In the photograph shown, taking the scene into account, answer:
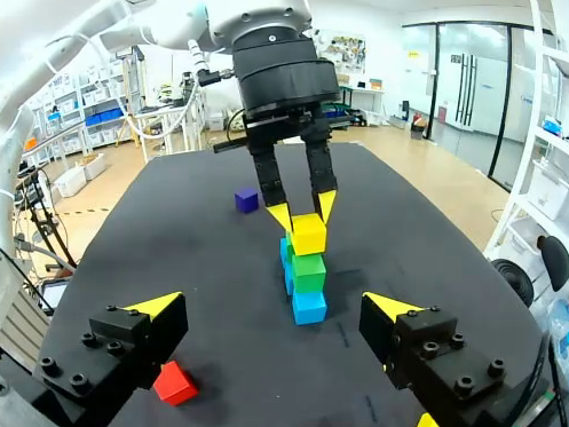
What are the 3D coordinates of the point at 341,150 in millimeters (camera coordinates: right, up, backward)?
(172, 189, -697)

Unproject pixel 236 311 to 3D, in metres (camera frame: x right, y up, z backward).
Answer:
(-0.054, -0.111, -0.252)

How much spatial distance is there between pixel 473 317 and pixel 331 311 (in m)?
0.20

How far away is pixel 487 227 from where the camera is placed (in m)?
1.62

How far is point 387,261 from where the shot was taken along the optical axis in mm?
318

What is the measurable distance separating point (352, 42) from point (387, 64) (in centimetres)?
89.8

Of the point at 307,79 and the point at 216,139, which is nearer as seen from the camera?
the point at 307,79

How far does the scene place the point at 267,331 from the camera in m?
0.23

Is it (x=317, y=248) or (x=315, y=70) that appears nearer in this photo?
(x=315, y=70)

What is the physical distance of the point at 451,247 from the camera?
0.34m

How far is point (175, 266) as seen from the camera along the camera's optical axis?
30.6 centimetres

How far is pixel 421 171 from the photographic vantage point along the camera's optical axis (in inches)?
100.26

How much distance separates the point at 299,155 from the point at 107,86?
456.1 cm

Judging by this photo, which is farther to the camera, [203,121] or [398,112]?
[398,112]

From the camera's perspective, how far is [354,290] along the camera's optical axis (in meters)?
0.28

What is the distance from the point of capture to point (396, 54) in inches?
150.29

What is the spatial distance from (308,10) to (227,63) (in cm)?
417.6

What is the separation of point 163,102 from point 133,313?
2.45 meters

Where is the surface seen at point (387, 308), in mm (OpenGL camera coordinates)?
(41, -38, -85)

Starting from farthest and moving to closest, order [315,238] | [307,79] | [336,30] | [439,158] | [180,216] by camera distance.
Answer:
1. [336,30]
2. [439,158]
3. [180,216]
4. [315,238]
5. [307,79]

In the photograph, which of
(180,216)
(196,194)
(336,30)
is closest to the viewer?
(180,216)

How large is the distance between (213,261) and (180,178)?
0.31 metres

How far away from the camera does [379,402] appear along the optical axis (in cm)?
15.9
